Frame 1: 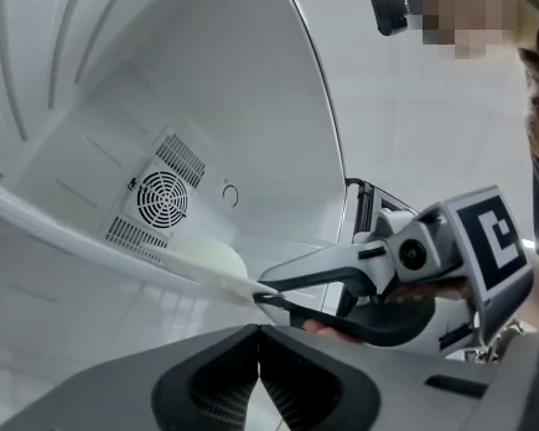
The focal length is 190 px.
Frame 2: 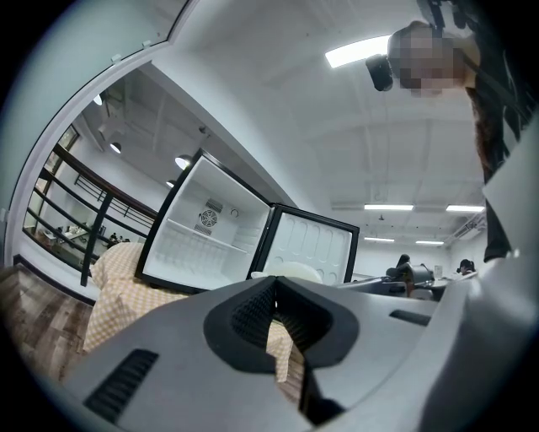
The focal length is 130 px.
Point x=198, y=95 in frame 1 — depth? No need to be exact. 0.22 m from the camera.
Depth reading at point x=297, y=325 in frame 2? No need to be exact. The depth is 0.08 m.
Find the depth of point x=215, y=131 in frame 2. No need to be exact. It's about 1.34 m away.
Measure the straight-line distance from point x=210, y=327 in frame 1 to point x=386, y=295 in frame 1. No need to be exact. About 0.29 m.
